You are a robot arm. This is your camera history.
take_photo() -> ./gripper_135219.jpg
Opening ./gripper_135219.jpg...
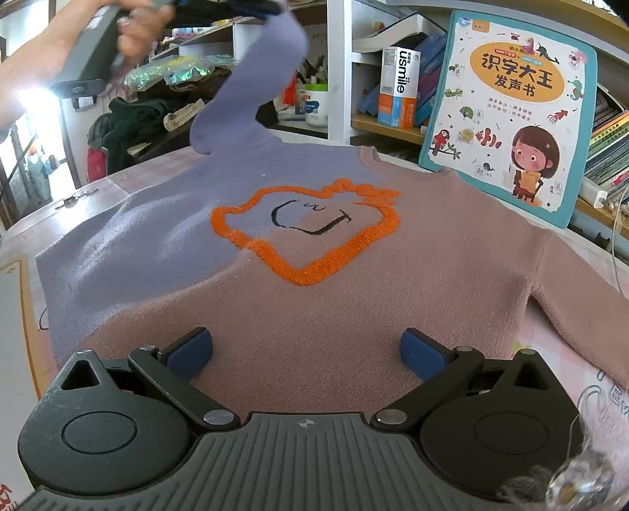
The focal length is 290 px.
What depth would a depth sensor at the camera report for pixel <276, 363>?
13.7cm, roughly.
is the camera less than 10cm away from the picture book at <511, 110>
no
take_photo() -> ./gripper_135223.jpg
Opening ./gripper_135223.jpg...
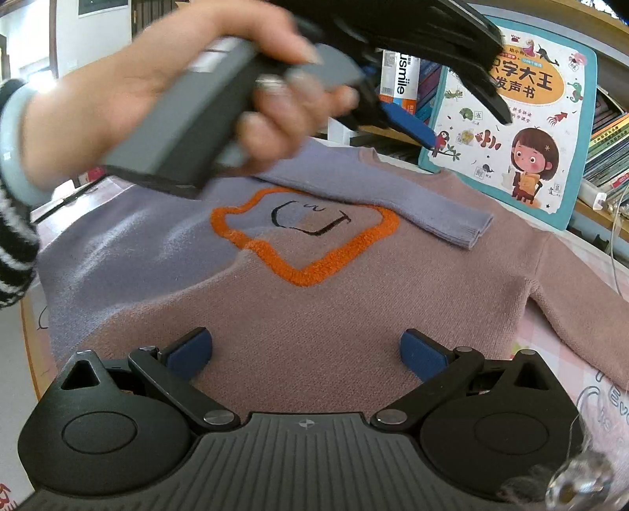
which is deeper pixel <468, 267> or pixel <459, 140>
The farther one is pixel <459, 140>.
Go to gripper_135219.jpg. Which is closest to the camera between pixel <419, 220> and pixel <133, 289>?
Pixel <133, 289> is closer to the camera.
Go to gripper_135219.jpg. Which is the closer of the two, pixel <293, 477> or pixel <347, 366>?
The nearer one is pixel <293, 477>.
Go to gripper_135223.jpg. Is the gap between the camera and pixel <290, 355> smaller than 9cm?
no
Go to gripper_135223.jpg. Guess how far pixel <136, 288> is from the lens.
The camera is 17.6cm from pixel <136, 288>.
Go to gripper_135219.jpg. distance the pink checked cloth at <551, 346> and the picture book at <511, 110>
Best guess: 32.0cm.
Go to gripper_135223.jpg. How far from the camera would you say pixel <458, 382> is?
That's 6.6cm.
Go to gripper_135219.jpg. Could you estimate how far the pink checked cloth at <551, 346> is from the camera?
It's 14.1cm away.
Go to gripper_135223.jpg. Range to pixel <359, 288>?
18.4cm, roughly.
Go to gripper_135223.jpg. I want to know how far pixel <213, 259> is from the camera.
It's roughly 20.3cm from the lens.
